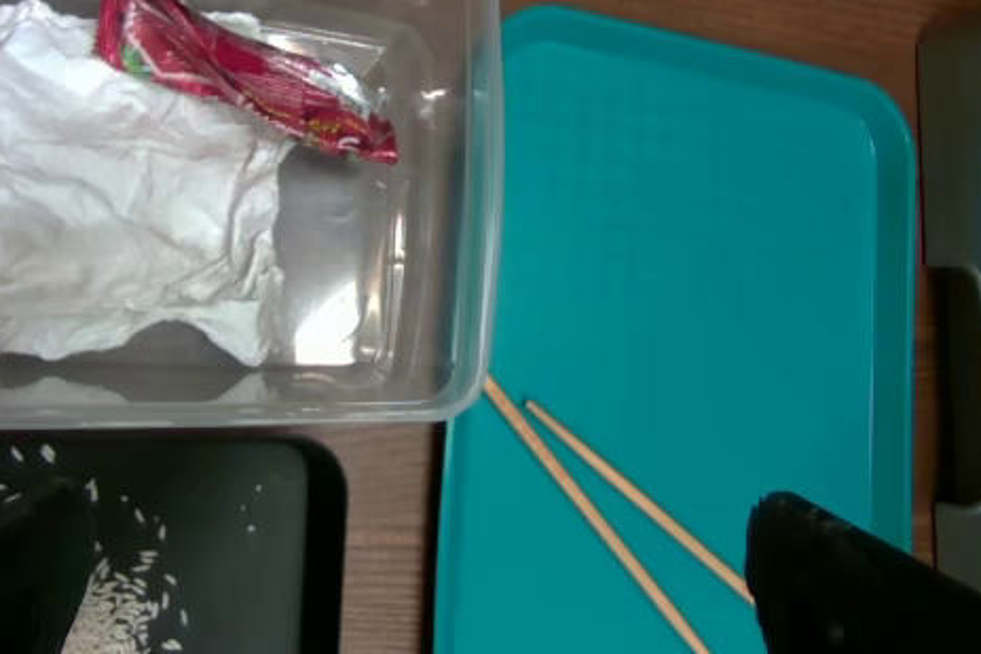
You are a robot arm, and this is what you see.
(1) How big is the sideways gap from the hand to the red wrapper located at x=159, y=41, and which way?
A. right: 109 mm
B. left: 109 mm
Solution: B
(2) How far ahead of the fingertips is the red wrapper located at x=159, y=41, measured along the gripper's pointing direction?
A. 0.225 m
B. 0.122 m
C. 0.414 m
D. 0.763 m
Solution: A
